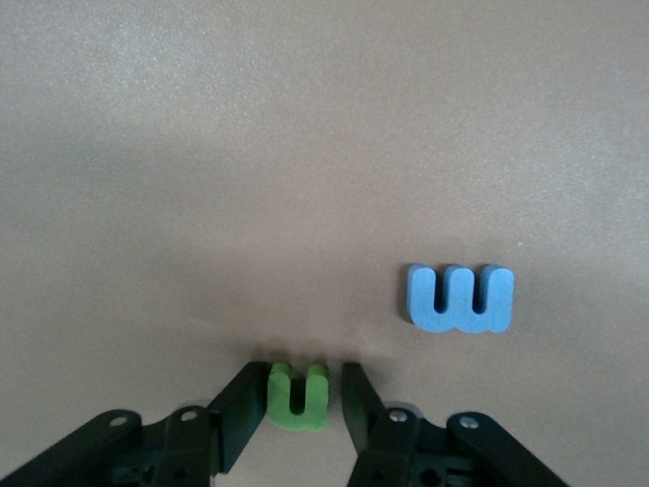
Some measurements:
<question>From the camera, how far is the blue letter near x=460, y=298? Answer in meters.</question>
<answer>0.139 meters</answer>
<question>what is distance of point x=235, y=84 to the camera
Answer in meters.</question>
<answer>0.135 meters</answer>
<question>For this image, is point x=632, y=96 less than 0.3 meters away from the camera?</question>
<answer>yes</answer>
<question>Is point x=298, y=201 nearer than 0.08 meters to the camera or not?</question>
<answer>no</answer>
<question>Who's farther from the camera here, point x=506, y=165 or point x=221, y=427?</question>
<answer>point x=506, y=165</answer>
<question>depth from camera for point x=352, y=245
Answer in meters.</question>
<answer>0.144 meters</answer>
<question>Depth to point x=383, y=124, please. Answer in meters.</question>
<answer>0.136 meters</answer>
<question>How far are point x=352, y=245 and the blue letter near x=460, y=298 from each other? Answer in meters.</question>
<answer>0.043 meters</answer>
